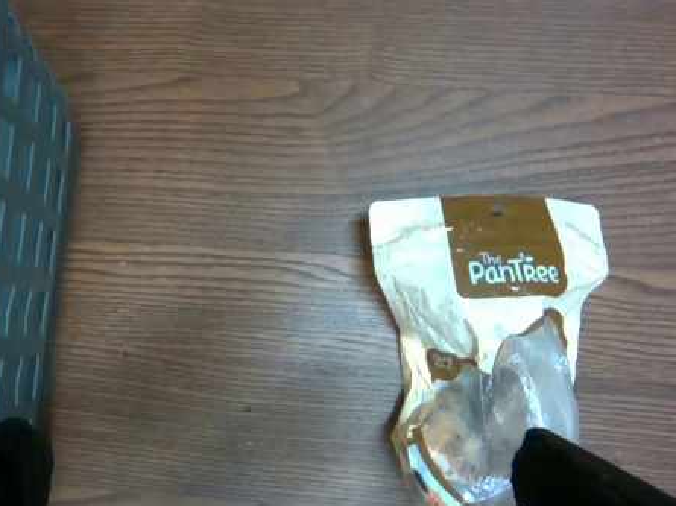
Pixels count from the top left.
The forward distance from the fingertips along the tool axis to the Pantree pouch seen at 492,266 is 18.4 cm.
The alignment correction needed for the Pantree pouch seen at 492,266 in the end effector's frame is 12.3 cm right and 4.7 cm down.
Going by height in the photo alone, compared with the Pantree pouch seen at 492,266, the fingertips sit lower.
